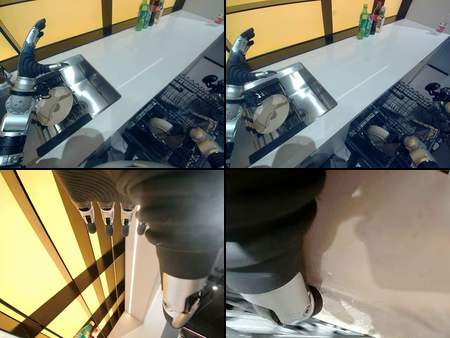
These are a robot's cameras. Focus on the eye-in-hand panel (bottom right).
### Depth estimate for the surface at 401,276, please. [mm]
103 millimetres

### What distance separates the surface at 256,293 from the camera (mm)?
81 millimetres

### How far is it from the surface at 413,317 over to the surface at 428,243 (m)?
0.045 metres

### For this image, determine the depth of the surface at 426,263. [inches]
3.9 inches

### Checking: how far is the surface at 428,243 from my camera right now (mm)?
94 millimetres

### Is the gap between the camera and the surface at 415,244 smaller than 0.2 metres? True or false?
True

